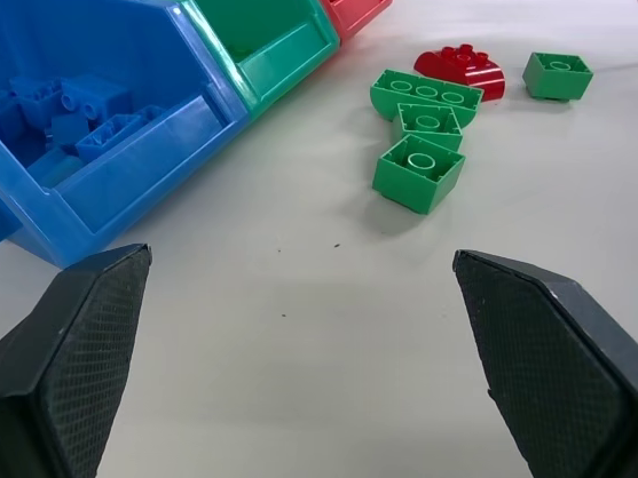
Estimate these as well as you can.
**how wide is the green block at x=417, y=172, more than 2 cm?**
yes

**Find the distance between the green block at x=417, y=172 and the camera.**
21.4 cm

